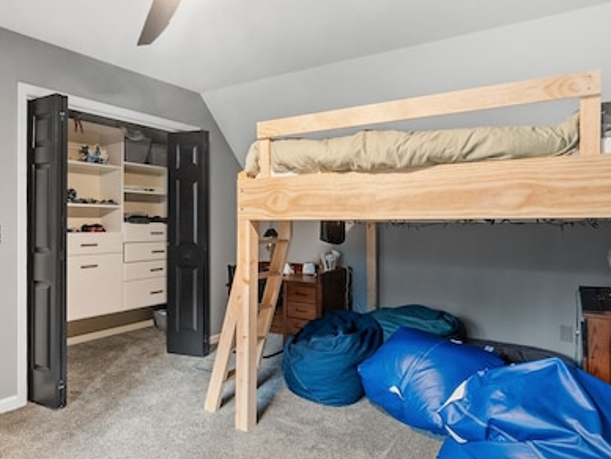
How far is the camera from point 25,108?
2.67 m

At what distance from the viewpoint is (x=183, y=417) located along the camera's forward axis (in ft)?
8.00

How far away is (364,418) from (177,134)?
8.79 ft

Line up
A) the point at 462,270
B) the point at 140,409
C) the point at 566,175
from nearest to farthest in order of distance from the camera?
1. the point at 566,175
2. the point at 140,409
3. the point at 462,270

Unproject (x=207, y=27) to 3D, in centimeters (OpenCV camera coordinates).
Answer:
(-61, -123, 271)

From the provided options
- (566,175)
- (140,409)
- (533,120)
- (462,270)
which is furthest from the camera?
(462,270)

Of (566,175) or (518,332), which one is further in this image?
(518,332)

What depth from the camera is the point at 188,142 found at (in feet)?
12.2

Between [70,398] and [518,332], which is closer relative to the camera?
[70,398]

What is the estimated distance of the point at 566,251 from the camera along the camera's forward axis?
334cm

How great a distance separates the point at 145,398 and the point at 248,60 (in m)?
2.42

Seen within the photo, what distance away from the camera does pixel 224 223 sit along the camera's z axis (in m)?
4.19

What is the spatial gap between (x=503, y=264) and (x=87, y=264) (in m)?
3.61

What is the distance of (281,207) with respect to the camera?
82.9 inches

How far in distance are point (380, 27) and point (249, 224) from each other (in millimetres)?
1438

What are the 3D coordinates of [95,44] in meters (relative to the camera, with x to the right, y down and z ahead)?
(-1.39, -1.21, 2.90)

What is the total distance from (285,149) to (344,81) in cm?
149

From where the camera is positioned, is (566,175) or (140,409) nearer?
(566,175)

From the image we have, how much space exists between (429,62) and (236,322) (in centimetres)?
208

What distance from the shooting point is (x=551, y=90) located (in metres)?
1.51

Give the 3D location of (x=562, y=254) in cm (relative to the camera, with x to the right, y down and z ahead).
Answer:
(191, 19, 335)

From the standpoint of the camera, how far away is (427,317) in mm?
3365

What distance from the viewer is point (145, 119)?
136 inches
